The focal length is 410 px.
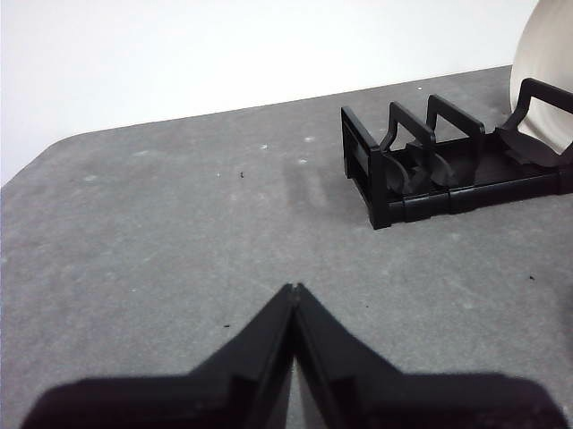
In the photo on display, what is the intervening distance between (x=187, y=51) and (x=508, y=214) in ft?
1.862

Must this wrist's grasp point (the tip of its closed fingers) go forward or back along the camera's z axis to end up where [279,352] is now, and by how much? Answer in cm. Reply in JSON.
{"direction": "back", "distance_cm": 3.0}

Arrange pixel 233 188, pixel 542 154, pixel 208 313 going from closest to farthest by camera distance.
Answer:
pixel 208 313 → pixel 542 154 → pixel 233 188

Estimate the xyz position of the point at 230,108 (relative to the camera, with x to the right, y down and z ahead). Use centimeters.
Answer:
(-11.5, -19.5, 74.4)

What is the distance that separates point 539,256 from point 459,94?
40.6cm

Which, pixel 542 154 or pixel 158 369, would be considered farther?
pixel 542 154

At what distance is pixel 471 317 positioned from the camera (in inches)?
10.61

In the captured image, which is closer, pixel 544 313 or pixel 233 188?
pixel 544 313

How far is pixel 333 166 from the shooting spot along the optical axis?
0.489 m

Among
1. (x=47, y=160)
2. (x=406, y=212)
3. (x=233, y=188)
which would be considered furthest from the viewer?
(x=47, y=160)

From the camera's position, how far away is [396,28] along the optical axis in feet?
2.283

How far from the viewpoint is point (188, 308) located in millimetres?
313

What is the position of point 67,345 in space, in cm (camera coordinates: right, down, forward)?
(-16.5, 9.6, 29.9)

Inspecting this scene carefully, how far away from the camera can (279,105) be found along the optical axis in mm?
727

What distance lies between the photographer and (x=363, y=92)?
72.3cm

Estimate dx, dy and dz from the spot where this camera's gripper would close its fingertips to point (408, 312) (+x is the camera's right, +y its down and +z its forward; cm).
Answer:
(7.8, 3.7, 15.7)

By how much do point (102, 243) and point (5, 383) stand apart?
0.526 feet

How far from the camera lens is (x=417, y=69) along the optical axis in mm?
735

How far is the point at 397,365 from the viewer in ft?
0.808

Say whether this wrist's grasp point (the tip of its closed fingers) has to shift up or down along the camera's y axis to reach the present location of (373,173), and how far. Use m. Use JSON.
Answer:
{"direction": "up", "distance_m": 0.065}

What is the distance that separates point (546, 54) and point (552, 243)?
0.234m

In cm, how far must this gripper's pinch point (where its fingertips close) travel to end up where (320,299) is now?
18.3

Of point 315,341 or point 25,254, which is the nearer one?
point 315,341

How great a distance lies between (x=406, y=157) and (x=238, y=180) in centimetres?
19.6

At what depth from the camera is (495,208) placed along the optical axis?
37.0cm

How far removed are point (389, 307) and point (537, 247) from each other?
13.3 cm

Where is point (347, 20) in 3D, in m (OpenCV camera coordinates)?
(0.091, -0.328, 0.685)
